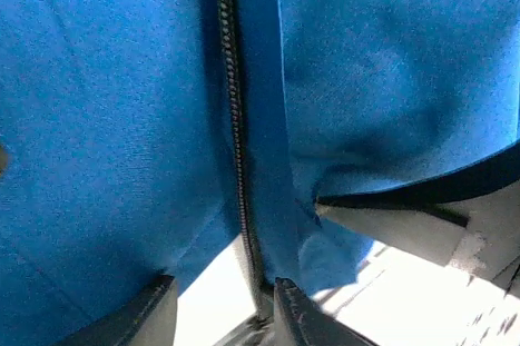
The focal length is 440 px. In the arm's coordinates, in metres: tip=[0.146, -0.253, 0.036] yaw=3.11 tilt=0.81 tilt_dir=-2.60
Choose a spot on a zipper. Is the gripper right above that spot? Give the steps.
Zipper: pixel (262, 289)
Where the gripper would land: (191, 264)
Error right in the image ≈ 0.036 m
Error up in the image ≈ -0.027 m
Image right, in the arm's axes = (cos(yaw), sin(yaw)) = (cos(3.11), sin(3.11)) = (-1.000, 0.032)
Image up, in the arm's axes = (-sin(yaw), cos(yaw)) = (-0.032, -1.000)
Move = error right · image right + error up · image up = 0.036 · (-1.000, 0.032) + (-0.027) · (-0.032, -1.000) = (-0.035, 0.028) m
New position = tip + move = (0.146, -0.253) + (-0.035, 0.028) = (0.111, -0.225) m
Distance to move = √((-0.035)² + 0.028²) = 0.045 m
Lined up (within 0.02 m)? 0.045 ≥ 0.02, so no
